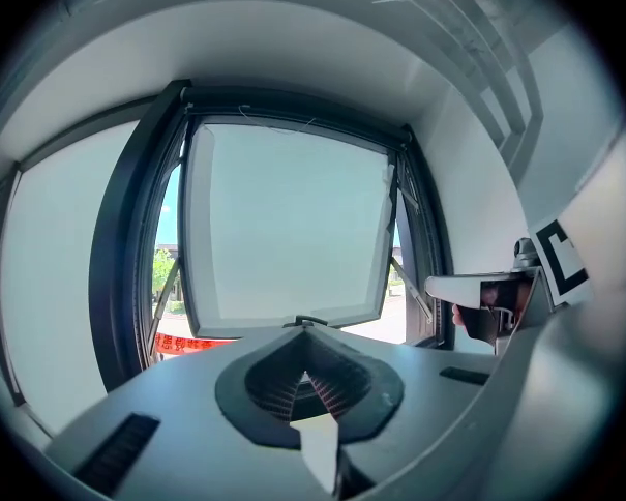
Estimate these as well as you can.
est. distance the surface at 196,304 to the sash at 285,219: 453 millimetres
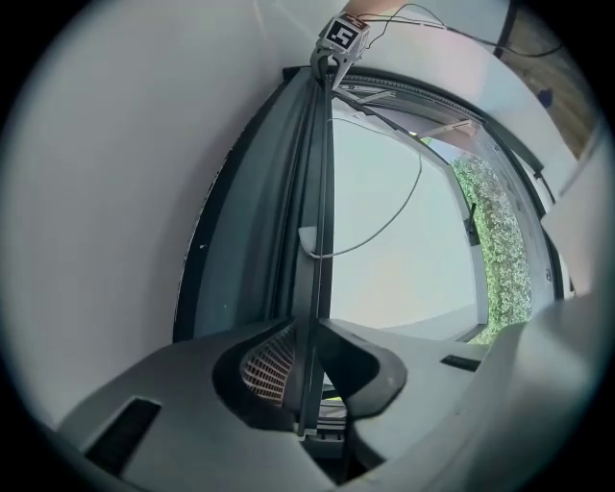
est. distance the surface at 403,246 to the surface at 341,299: 206 millimetres
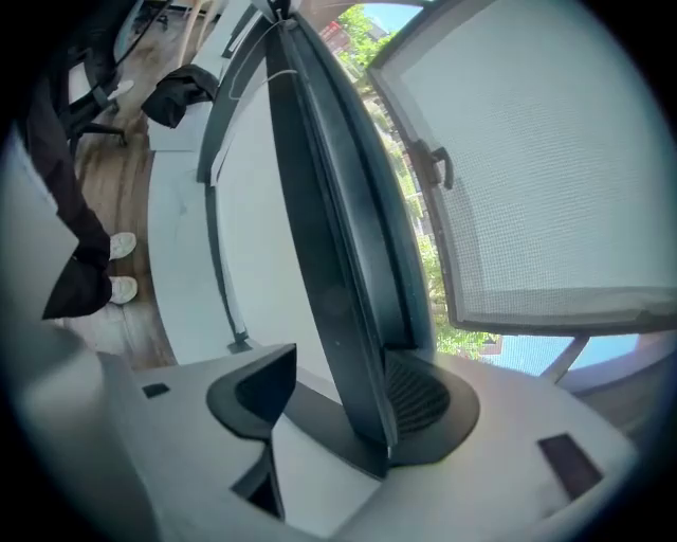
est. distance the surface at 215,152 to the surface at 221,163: 58 millimetres
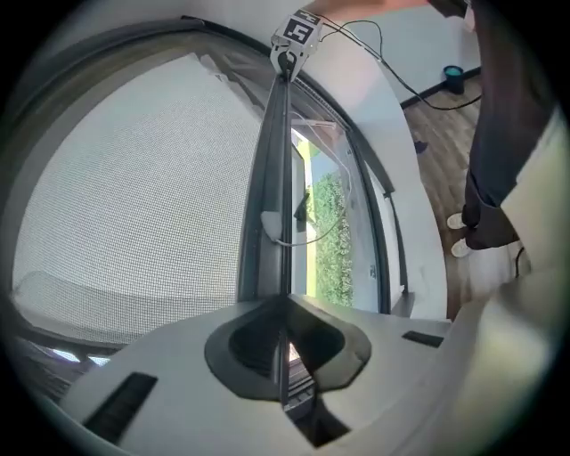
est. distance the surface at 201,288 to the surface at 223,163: 317 millimetres
